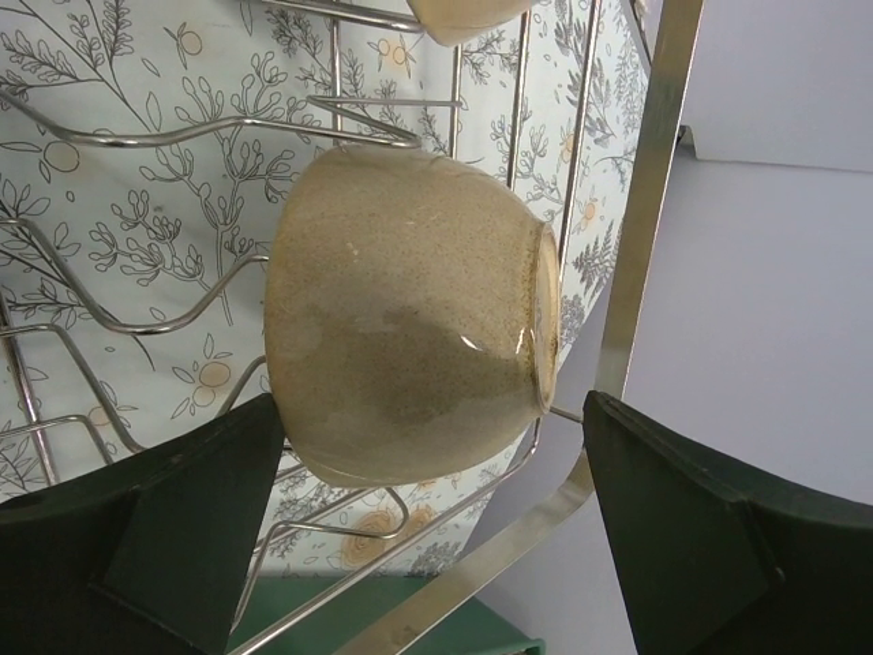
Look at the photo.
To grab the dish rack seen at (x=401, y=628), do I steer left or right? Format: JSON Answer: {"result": "left"}
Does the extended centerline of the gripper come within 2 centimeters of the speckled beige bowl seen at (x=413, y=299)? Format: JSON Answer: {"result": false}
